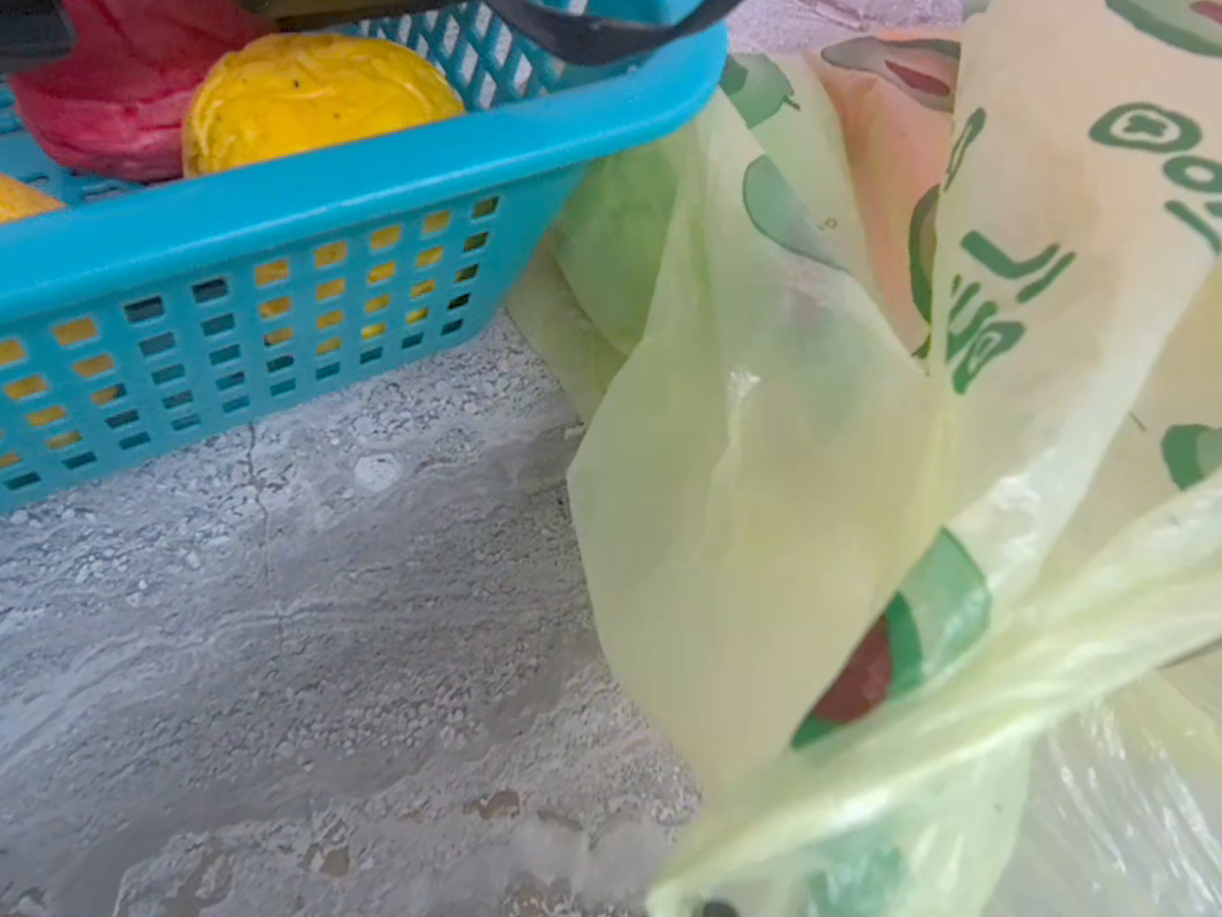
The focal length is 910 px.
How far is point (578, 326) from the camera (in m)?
0.259
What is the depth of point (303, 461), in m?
0.227
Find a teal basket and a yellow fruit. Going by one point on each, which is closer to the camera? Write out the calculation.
Teal basket: at (108, 321), depth ≈ 16.0 cm
Yellow fruit: at (306, 90), depth ≈ 20.3 cm
Depths: 16.0 < 20.3
Answer: teal basket
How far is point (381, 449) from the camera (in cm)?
23.4
